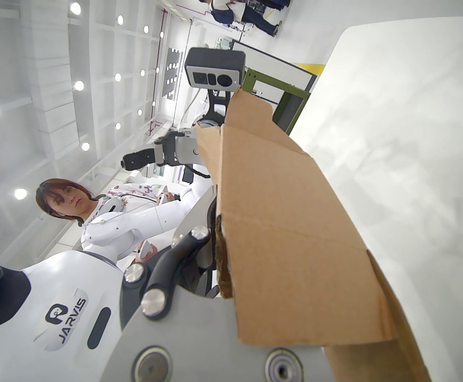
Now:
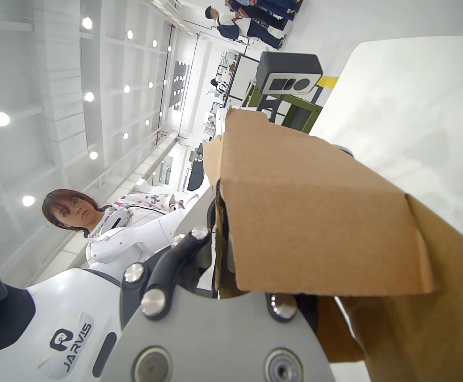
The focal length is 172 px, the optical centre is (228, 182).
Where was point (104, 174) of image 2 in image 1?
[97, 166]
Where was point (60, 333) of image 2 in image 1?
[55, 308]
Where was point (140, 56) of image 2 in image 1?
[131, 43]
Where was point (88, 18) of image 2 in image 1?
[76, 4]
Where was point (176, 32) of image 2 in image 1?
[168, 18]
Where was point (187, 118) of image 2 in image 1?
[181, 107]
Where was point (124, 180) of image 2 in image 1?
[117, 172]
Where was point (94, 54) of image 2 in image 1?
[83, 41]
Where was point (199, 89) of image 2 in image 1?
hidden
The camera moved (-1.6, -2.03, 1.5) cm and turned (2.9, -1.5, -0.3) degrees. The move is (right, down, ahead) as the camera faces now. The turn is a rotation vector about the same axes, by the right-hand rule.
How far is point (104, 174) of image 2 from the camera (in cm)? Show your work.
Same point in image 1: (97, 166)
Lens distortion: small
With the camera's turn undone = (97, 166) rotated by (-2.9, 1.5, 0.3) degrees = (104, 174)
Parallax in x = 104 - 104 = 0 px, too small to triangulate
Estimated depth: about 531.7 cm
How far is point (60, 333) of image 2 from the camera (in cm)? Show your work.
Same point in image 1: (55, 308)
Lens distortion: too large to triangulate
Estimated depth: about 24.7 cm
